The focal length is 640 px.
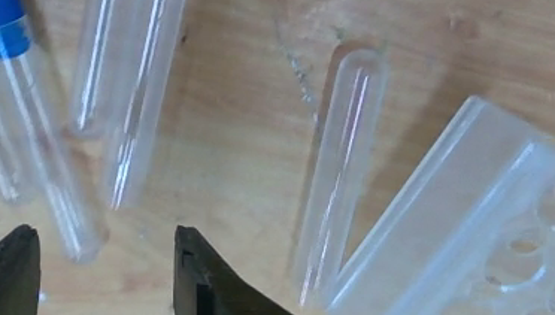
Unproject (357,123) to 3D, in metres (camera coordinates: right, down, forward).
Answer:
(0.021, -0.009, 0.184)

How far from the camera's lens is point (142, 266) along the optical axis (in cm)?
19.9

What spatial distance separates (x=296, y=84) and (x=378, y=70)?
2.1cm

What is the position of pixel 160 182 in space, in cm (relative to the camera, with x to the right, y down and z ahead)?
(-3.5, 0.8, 18.8)

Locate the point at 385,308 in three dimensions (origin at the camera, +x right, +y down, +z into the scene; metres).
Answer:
(0.028, 0.040, 0.182)

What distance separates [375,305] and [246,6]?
98 mm

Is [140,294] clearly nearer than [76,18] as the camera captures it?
No

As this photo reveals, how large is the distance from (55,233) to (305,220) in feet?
0.25

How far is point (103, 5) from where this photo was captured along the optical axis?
6.53 inches

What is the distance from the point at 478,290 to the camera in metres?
0.17

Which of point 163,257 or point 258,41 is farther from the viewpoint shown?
point 163,257

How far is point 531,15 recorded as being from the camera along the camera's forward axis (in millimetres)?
180

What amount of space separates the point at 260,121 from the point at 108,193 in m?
0.05

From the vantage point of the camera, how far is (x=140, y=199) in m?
0.19

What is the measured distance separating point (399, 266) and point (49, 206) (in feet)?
0.34

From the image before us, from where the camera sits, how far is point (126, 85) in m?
0.17

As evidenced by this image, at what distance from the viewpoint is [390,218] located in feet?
0.65

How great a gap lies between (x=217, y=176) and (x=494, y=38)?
0.267 feet

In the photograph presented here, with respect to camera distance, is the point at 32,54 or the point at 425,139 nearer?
the point at 32,54

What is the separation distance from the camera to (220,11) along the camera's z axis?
0.17m

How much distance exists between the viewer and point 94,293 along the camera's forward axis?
0.660ft
